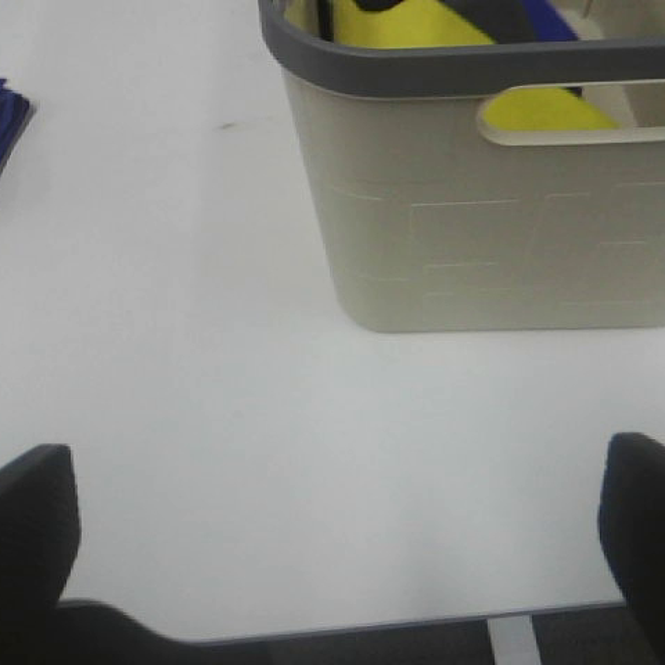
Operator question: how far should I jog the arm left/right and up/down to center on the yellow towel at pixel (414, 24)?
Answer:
Move the gripper 5.7 centimeters right and 8.3 centimeters up.
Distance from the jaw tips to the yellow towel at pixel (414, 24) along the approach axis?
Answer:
Close to 35.8 centimeters.
